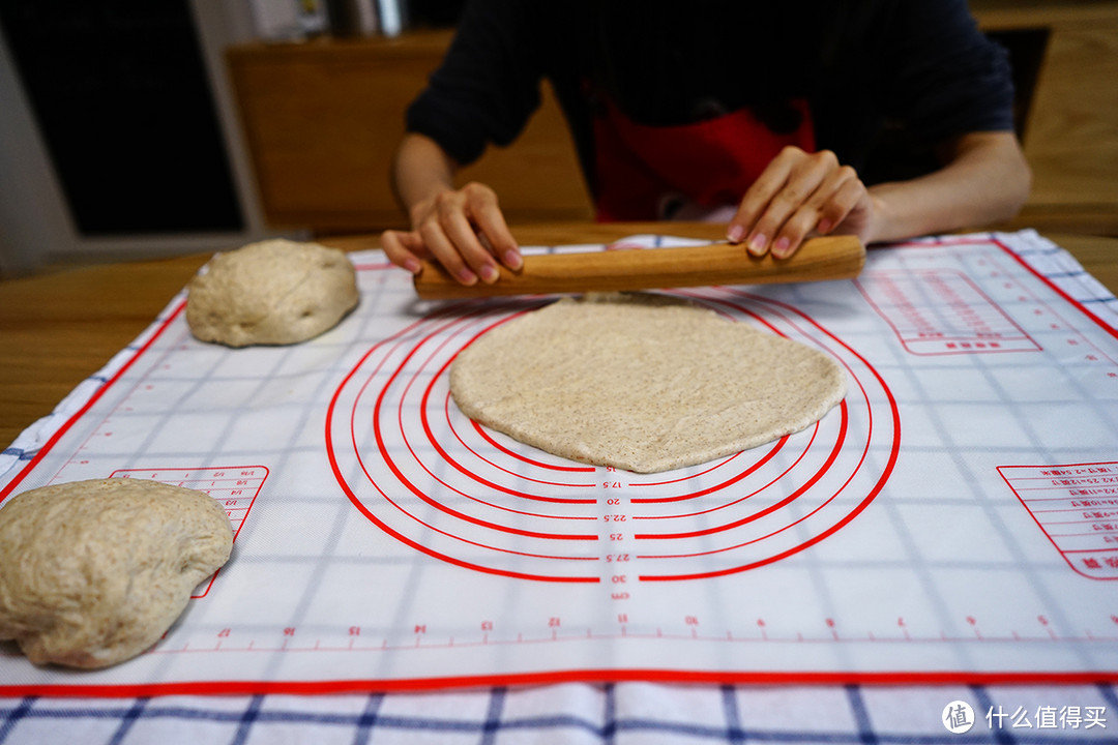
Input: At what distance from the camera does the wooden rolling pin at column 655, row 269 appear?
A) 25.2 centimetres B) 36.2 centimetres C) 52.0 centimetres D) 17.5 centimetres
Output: C)
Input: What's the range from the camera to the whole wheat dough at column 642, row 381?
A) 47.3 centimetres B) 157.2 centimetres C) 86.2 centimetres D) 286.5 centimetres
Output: A)
